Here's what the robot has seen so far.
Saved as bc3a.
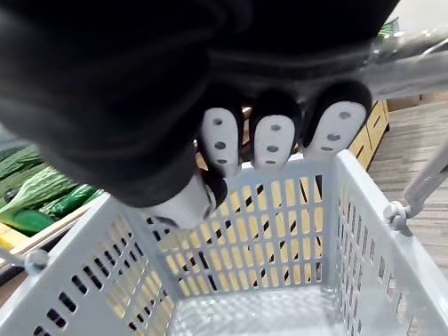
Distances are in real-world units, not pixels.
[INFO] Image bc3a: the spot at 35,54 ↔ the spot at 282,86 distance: 5.4 cm
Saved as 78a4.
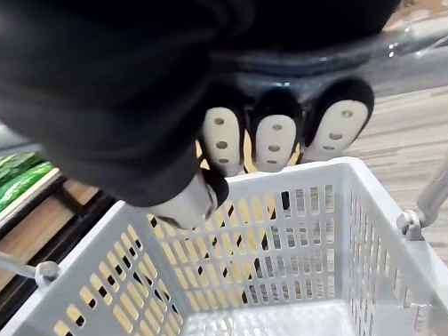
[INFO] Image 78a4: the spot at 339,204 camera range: 27.9 cm
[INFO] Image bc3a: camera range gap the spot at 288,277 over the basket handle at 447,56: 28.7 cm
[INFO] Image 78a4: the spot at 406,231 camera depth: 14.2 cm
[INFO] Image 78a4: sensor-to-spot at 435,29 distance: 6.0 cm
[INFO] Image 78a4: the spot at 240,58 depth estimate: 7.0 cm
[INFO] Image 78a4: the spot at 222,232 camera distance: 31.6 cm
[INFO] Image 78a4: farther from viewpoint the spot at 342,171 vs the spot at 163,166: The spot at 342,171
